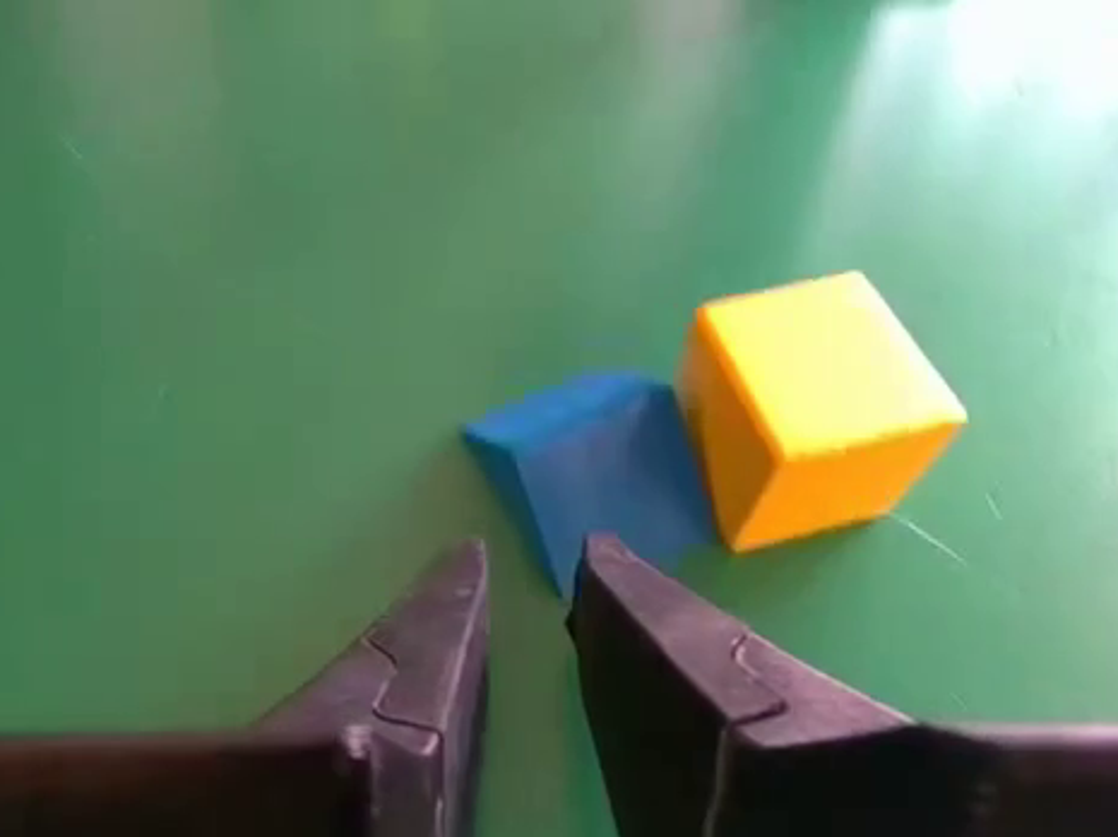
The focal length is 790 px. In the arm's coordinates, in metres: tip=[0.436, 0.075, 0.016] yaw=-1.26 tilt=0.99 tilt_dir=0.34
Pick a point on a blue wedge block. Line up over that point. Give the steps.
Blue wedge block: at (590, 465)
Going straight down, the gripper lands at: (541, 621)
Offset right in the image ≈ 0.009 m
Offset up in the image ≈ 0.021 m
Image right, in the arm's axes = (cos(yaw), sin(yaw)) = (cos(-1.26), sin(-1.26)) = (0.306, -0.952)
Image up, in the arm's axes = (-sin(yaw), cos(yaw)) = (0.952, 0.306)
Move = offset right × image right + offset up × image up = 0.009 × (0.306, -0.952) + 0.021 × (0.952, 0.306) = (0.023, -0.002) m
Target = tip + move = (0.436, 0.075) + (0.023, -0.002) = (0.459, 0.073) m
Length of the move = √(0.023² + (-0.002)²) = 0.023 m
Lined up before the move (within 0.02 m)? 0.023 ≥ 0.02, so no
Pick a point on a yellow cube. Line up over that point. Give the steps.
Yellow cube: at (813, 400)
Going straight down, the gripper lands at: (541, 621)
Offset right in the image ≈ 0.039 m
Offset up in the image ≈ 0.019 m
Image right, in the arm's axes = (cos(yaw), sin(yaw)) = (cos(-1.26), sin(-1.26)) = (0.306, -0.952)
Image up, in the arm's axes = (-sin(yaw), cos(yaw)) = (0.952, 0.306)
Move = offset right × image right + offset up × image up = 0.039 × (0.306, -0.952) + 0.019 × (0.952, 0.306) = (0.030, -0.031) m
Target = tip + move = (0.436, 0.075) + (0.030, -0.031) = (0.466, 0.044) m
Length of the move = √(0.030² + (-0.031)²) = 0.043 m
Lined up before the move (within 0.02 m)? 0.043 ≥ 0.02, so no
